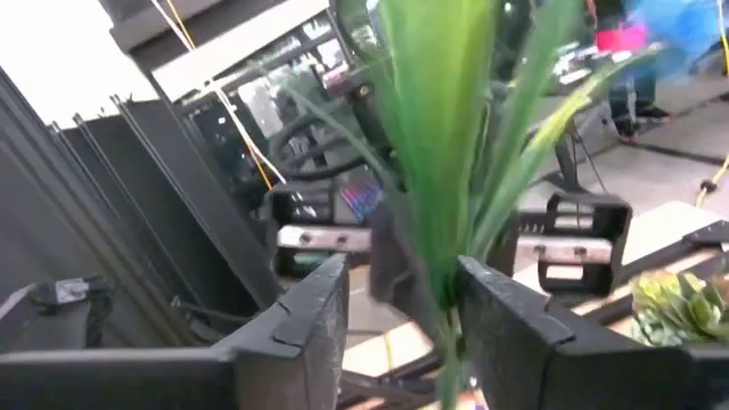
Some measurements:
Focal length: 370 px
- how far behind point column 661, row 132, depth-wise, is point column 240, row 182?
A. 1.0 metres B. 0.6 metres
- B
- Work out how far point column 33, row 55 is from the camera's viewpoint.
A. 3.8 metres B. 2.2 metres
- B
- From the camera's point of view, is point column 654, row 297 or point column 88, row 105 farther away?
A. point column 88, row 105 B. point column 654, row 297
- A
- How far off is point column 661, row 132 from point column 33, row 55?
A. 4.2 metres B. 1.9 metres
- A
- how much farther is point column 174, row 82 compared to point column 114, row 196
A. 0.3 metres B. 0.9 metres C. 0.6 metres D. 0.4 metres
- B
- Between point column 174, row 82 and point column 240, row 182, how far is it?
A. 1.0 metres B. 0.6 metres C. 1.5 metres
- A
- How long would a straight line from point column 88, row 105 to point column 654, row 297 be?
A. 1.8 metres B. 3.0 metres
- B
